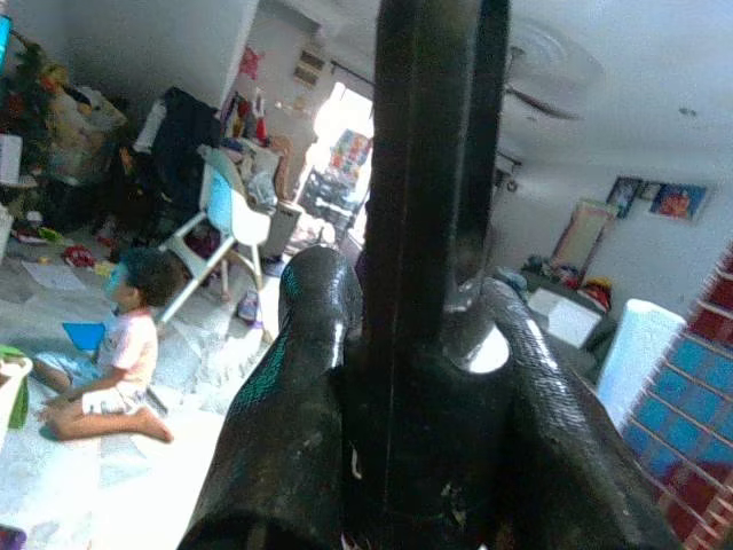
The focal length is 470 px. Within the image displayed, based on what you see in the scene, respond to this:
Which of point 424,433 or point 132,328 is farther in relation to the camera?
point 132,328

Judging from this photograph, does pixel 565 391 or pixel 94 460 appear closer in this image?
pixel 565 391

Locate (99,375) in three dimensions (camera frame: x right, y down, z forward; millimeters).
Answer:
(-843, 316, 1453)

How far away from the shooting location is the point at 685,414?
2.162ft

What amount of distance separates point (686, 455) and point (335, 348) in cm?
76.0

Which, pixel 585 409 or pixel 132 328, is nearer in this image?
pixel 585 409

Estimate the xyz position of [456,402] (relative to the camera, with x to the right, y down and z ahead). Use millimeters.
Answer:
(11, 16, 56)

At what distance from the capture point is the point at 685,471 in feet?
2.074

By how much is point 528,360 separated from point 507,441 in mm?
11

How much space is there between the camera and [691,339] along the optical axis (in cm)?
69.5

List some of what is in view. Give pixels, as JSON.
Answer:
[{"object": "white chair", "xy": [225, 218]}, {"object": "dark handle", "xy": [427, 206]}]

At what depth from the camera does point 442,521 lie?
0.061 m

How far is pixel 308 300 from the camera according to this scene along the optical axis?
0.247 ft

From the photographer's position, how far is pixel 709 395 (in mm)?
640

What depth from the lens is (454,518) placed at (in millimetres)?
61

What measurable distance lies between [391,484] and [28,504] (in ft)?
4.632

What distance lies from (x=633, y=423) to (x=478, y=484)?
0.801 meters

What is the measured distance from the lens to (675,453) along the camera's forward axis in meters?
0.653
